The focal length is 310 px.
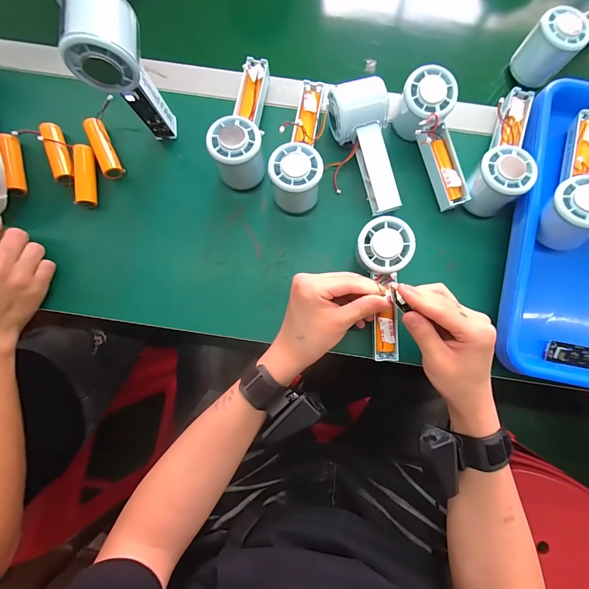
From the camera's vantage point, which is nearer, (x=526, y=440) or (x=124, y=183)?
(x=124, y=183)

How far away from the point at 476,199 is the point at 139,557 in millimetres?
490

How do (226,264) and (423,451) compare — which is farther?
(226,264)

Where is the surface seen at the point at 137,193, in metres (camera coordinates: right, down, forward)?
(-0.201, -0.131, 0.411)

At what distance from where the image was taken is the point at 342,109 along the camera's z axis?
33.4cm

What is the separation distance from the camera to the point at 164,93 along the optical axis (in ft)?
1.250

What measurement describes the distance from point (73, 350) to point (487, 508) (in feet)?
1.903

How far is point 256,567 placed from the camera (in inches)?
12.68

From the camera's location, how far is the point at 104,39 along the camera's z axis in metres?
0.265

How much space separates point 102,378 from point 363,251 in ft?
1.626

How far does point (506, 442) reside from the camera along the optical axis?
293mm

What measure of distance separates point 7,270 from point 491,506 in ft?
1.800

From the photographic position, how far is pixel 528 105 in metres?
0.353

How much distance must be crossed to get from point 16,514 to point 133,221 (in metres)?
0.348

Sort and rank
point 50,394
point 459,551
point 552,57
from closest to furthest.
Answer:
point 459,551 → point 552,57 → point 50,394

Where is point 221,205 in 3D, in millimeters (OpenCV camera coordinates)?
(-89, -111, 392)

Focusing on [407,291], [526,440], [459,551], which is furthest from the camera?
[526,440]

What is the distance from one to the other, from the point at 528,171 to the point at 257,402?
372 millimetres

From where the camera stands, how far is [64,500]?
0.595 meters

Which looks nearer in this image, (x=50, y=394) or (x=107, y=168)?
(x=107, y=168)

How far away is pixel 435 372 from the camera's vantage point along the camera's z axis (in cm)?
28.9

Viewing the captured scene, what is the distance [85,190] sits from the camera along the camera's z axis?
38.0 cm

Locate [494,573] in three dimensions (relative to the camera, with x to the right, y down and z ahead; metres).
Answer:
(0.194, 0.268, 0.292)
